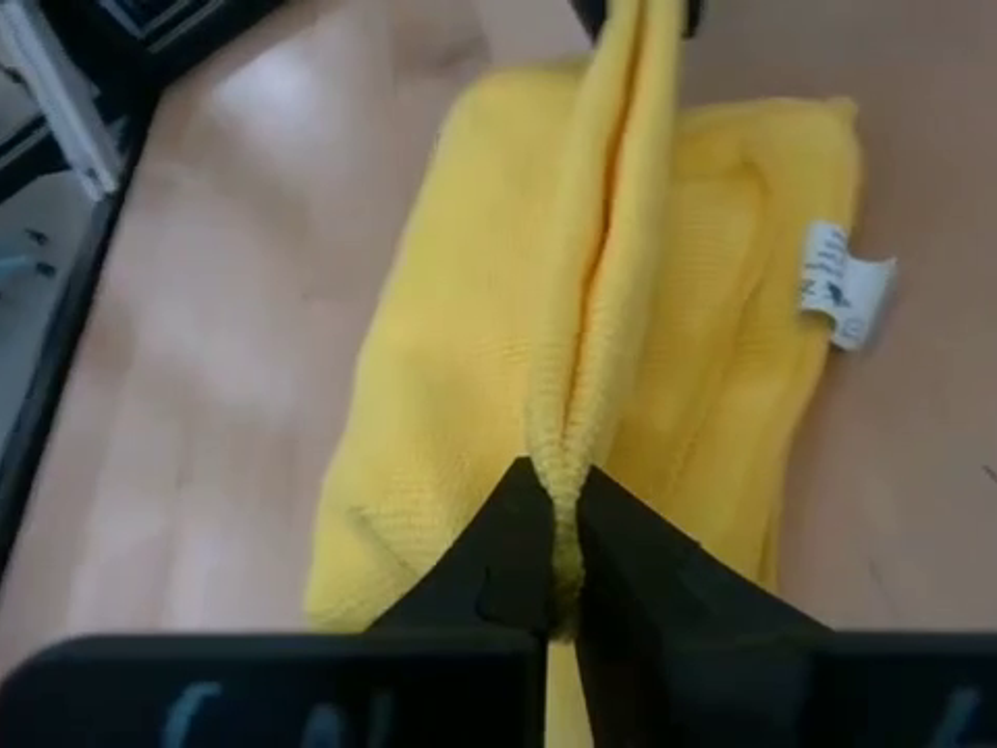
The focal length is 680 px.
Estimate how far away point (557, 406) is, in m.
0.102
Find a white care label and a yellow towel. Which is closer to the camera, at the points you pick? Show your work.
White care label: at (846, 283), depth ≈ 13.3 cm
Yellow towel: at (593, 339), depth ≈ 11.1 cm
Comparison: 11.1 < 13.3
Closer: yellow towel
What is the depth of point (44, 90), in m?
0.394
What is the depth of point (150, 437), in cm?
24.7
